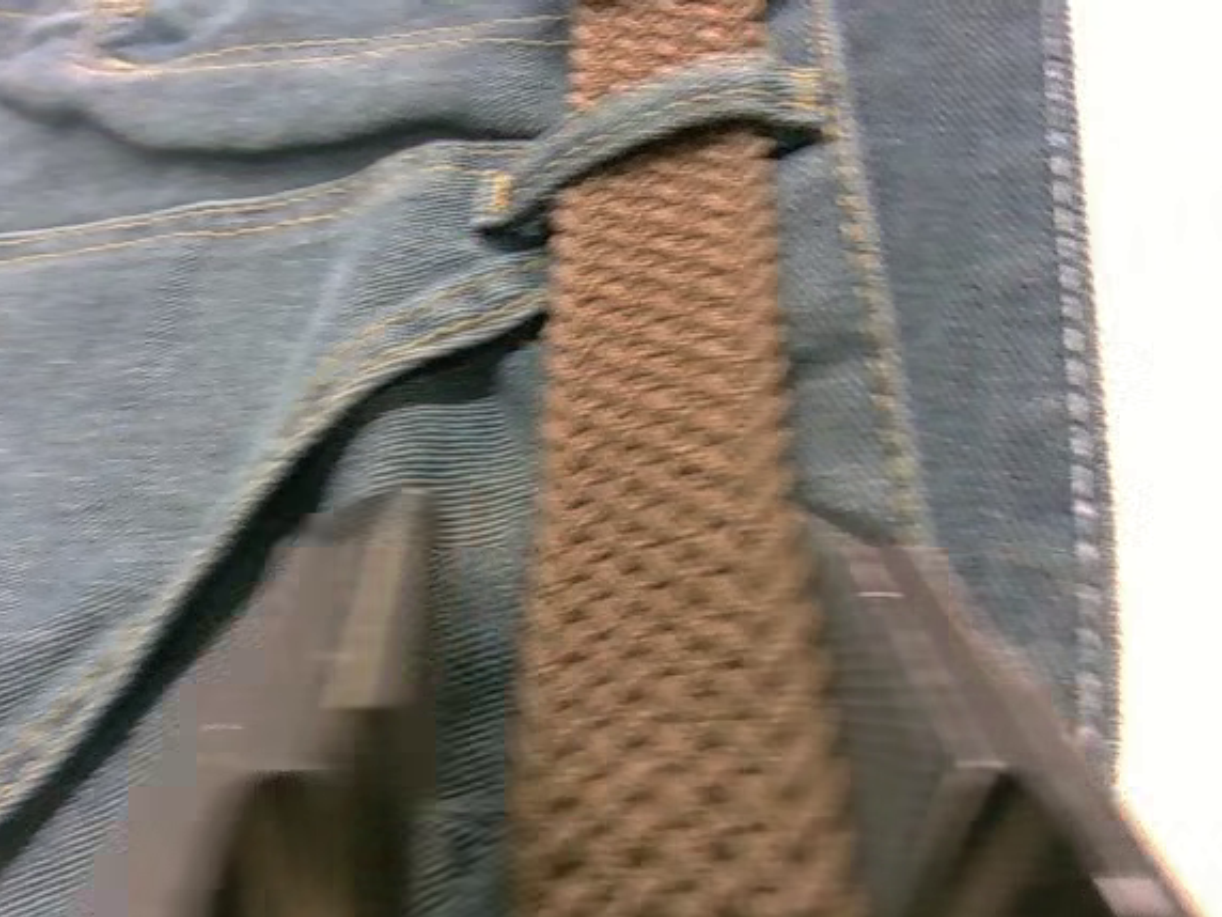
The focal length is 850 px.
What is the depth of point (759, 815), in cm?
7.0
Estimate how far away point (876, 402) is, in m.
0.098
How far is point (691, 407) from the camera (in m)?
0.096
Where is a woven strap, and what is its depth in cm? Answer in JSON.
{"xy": [682, 832], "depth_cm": 7.0}
